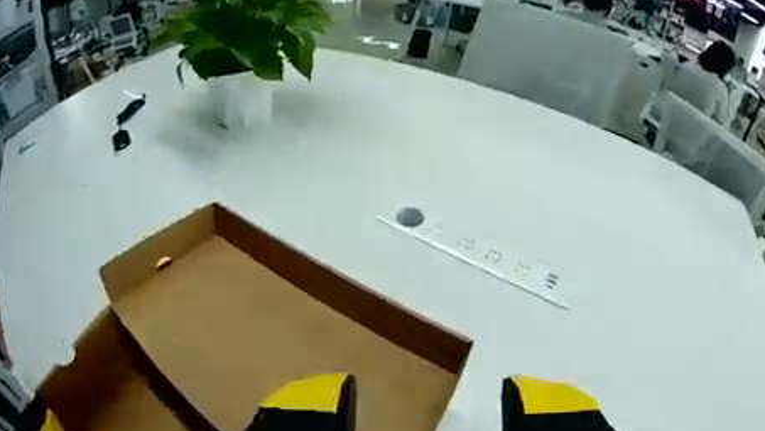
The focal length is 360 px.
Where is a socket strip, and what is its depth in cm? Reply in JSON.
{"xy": [536, 278], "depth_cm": 43.6}
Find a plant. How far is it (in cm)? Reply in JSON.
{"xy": [244, 24], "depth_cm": 51.0}
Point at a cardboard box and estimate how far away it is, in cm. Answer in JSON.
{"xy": [222, 313], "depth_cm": 26.8}
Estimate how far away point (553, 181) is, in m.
0.609
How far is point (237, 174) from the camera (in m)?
0.544
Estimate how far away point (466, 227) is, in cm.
49.8
